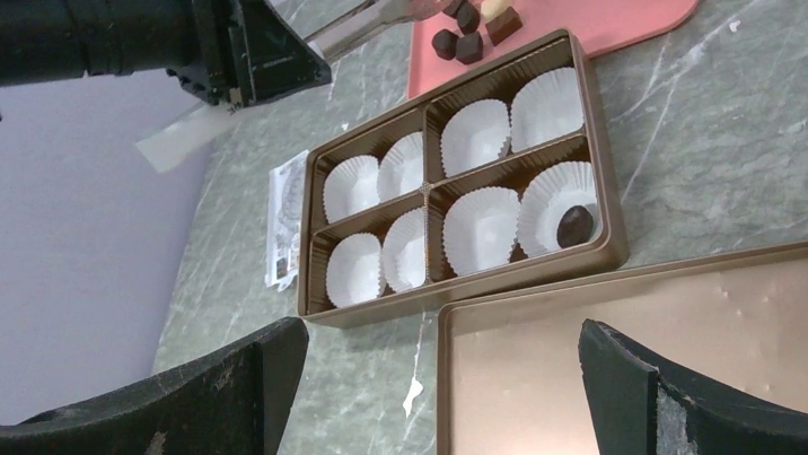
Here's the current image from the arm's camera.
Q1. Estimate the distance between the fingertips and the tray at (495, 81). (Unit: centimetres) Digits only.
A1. 36.8

